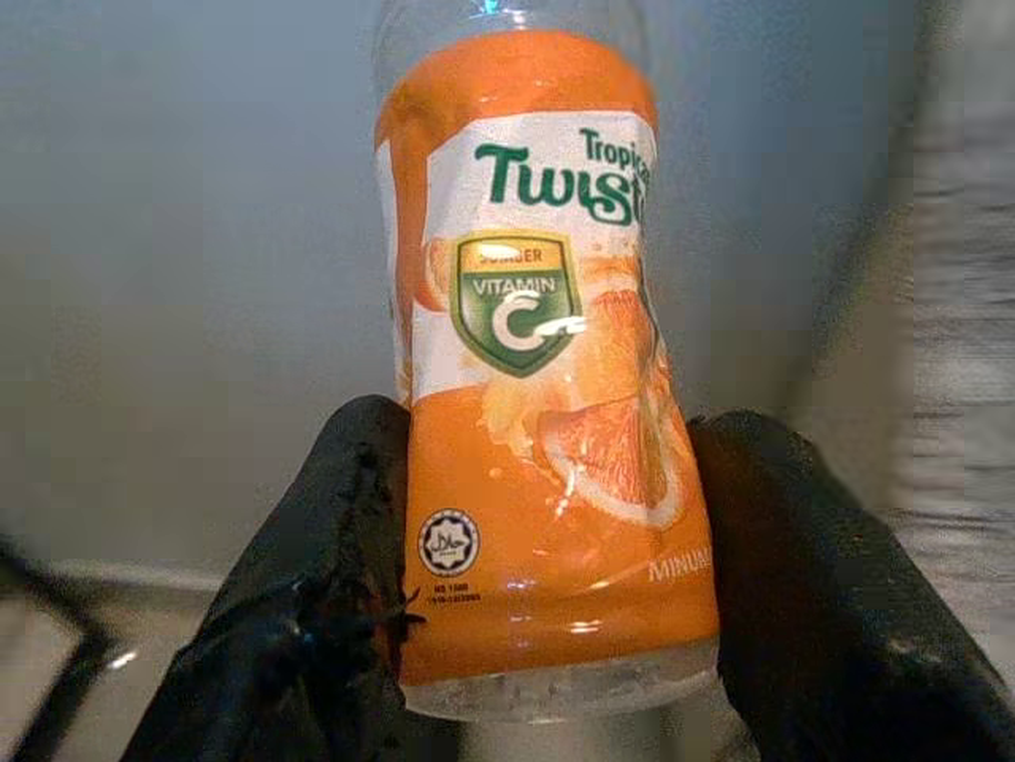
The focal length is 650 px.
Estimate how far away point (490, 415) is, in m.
0.081
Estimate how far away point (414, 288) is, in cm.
9.4
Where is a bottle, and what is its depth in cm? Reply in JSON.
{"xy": [559, 551], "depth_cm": 7.3}
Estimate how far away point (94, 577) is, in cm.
84.0
